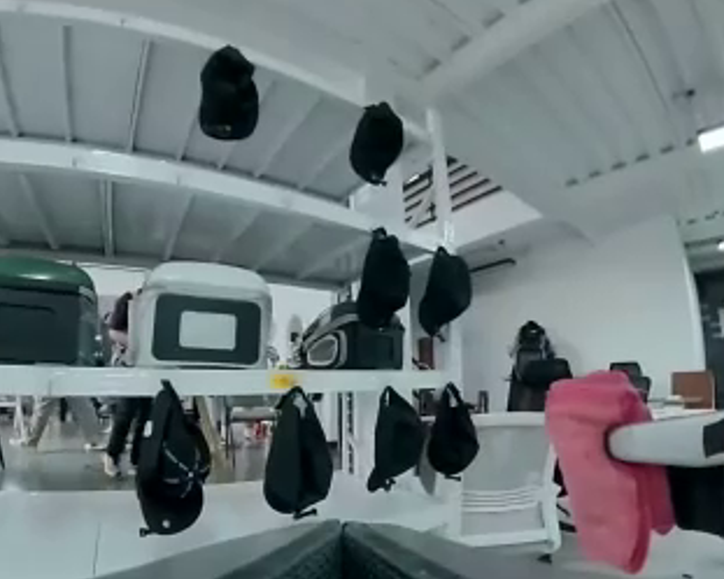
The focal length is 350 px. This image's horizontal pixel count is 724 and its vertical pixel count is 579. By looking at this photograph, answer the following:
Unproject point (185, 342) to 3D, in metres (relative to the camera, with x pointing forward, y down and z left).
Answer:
(0.679, 0.104, 0.371)

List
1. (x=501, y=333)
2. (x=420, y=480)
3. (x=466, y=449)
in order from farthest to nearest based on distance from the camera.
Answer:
(x=501, y=333) > (x=420, y=480) > (x=466, y=449)

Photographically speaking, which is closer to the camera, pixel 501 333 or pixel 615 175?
pixel 615 175

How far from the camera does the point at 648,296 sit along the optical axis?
3509 mm

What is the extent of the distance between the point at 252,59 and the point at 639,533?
1150 millimetres

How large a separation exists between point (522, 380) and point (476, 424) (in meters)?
1.40

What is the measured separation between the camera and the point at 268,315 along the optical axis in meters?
0.80

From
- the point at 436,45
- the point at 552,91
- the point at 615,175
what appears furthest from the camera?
the point at 615,175

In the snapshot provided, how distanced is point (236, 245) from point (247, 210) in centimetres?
25.6

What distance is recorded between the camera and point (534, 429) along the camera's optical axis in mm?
1084

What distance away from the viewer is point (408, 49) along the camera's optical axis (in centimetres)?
199.5

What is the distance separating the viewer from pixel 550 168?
3116mm

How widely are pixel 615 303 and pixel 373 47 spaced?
12.257ft

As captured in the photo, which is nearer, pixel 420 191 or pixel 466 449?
pixel 466 449

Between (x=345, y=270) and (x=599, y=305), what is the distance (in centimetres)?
383.7

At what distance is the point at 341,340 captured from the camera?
1074 mm

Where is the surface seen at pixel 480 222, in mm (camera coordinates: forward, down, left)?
(4236, -836, -1428)

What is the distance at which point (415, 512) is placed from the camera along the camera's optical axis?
2.988 feet

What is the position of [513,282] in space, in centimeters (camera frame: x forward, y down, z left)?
(468.8, -13.4, -205.7)

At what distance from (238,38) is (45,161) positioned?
136.9cm

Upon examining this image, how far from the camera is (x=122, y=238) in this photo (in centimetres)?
95.2

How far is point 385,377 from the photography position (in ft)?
2.88

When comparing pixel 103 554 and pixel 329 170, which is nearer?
pixel 103 554
